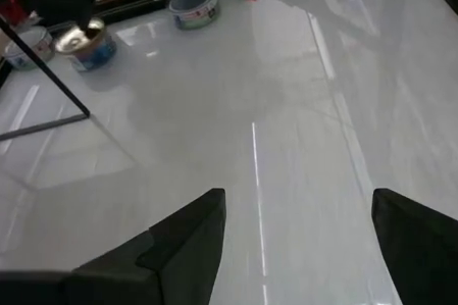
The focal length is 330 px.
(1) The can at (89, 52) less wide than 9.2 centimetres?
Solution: Yes
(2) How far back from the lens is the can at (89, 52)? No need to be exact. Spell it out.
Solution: Fifty-two centimetres
